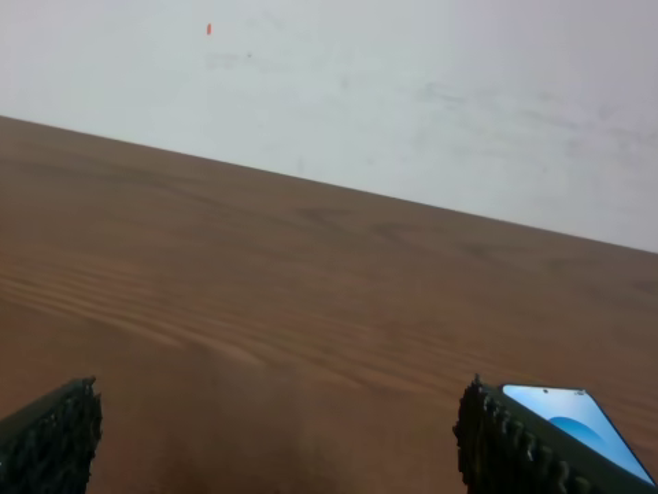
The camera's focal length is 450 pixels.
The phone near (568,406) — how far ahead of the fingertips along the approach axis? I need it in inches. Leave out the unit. 6.8
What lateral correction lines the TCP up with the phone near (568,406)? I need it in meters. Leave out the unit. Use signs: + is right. 0.212
